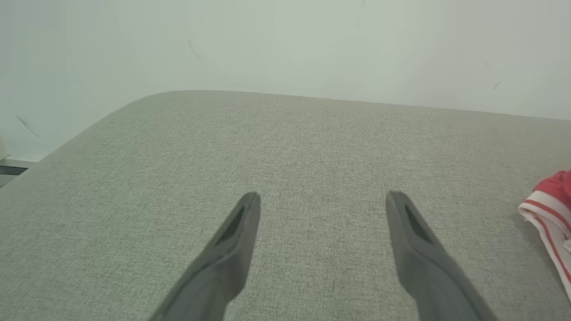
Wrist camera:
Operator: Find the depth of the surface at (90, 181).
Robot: 304 mm.
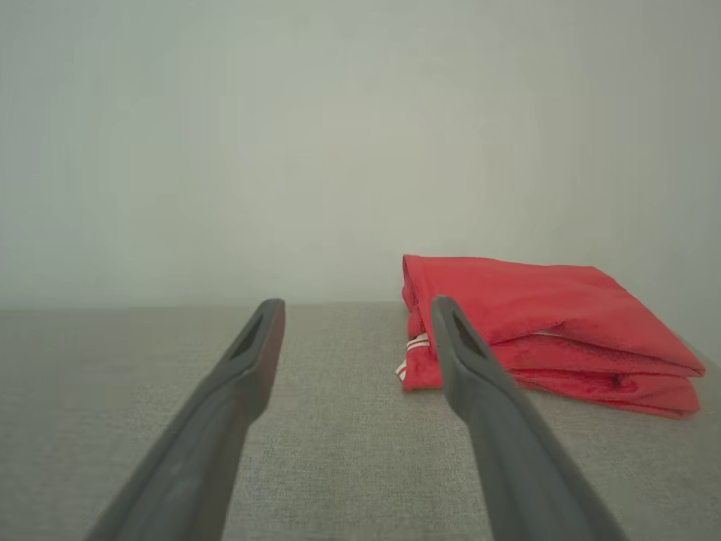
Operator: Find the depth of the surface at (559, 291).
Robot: 312 mm.
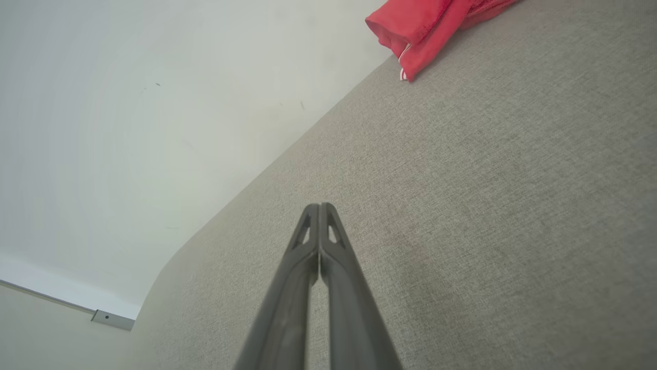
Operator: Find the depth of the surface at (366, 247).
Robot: 188 mm.
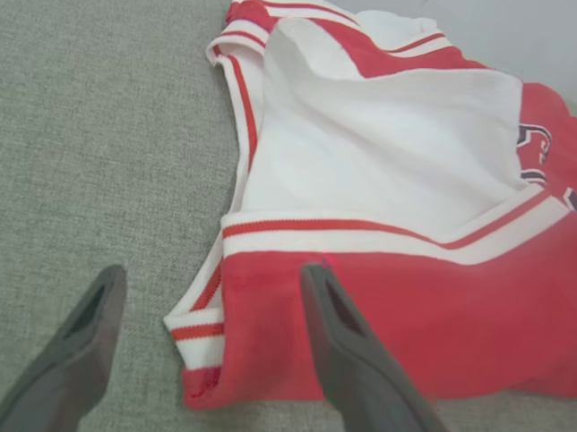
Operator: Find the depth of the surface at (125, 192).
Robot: 148 mm.
